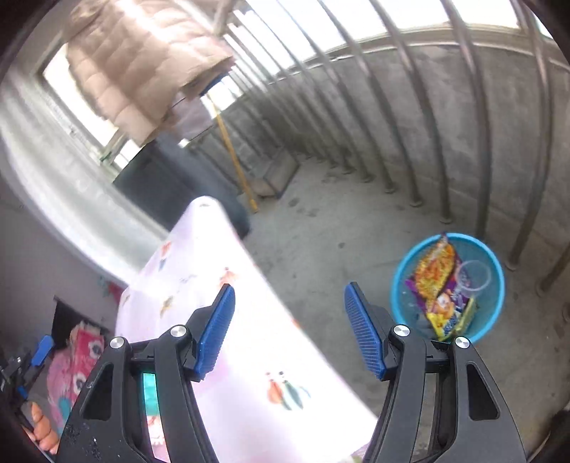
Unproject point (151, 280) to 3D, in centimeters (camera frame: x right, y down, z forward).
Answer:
(-42.6, 14.1, 55.8)

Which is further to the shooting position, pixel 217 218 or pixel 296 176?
pixel 296 176

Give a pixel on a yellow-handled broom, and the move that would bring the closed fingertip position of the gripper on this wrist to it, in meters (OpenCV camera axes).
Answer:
(234, 159), offset (-0.358, -0.511, 1.176)

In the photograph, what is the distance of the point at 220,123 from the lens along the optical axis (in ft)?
4.059

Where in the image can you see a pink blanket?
(70, 373)

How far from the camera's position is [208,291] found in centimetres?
34.0

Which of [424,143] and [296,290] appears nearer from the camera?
[424,143]

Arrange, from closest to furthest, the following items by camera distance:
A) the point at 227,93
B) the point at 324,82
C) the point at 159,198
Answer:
the point at 324,82, the point at 159,198, the point at 227,93

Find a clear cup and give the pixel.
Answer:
(476, 276)

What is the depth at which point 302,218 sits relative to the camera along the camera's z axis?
105.2 cm

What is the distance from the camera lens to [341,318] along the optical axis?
0.640 metres

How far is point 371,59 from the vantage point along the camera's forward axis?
447 millimetres

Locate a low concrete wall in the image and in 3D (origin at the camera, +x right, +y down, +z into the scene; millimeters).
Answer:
[445,117], at (433, -327, 434)

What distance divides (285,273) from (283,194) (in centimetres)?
55.2

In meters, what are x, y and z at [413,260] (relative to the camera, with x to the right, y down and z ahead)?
(0.279, 0.060, 0.441)

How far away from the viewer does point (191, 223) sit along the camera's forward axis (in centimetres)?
59.6

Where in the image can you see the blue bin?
[501,285]

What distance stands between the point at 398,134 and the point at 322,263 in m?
0.531

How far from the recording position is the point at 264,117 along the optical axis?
1439mm

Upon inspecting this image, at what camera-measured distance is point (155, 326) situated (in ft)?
1.274

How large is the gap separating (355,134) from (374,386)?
0.925m

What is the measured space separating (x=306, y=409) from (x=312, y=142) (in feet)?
4.235
